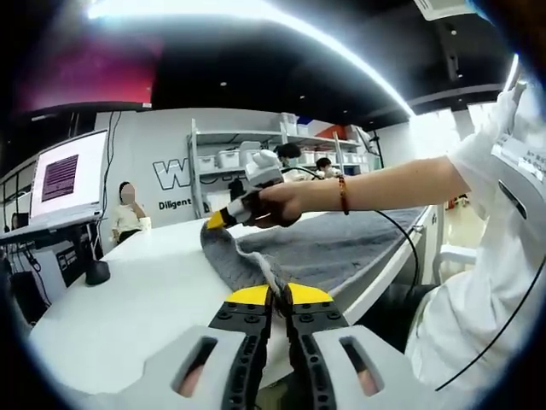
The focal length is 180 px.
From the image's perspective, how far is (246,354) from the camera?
47 mm

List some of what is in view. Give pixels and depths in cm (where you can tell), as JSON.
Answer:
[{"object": "grey towel", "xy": [341, 243], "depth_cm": 26.2}, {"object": "white table", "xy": [128, 299]}, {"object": "monitor", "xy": [66, 178]}]

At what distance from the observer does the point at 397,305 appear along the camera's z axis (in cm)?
27.4

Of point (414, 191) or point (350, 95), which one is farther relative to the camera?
point (350, 95)

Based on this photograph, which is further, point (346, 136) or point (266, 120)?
point (346, 136)

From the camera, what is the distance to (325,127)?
452.5 centimetres

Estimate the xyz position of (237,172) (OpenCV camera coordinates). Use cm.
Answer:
(-66.2, -54.6, 303.6)

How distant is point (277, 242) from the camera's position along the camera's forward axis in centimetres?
34.6

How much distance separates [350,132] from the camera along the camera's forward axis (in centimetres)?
474.1

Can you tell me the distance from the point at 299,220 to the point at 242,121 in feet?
10.59

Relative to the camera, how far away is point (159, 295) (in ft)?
0.56

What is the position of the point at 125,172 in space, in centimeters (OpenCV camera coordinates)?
(-215.2, -46.6, 189.0)

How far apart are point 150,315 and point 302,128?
3.58 metres

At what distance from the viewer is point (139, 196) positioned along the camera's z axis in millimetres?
2123

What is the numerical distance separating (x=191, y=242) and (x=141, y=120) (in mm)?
2915

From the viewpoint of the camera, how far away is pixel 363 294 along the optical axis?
0.14m

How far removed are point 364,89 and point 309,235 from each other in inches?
161.41

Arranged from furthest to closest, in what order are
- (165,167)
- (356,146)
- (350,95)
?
(356,146), (350,95), (165,167)
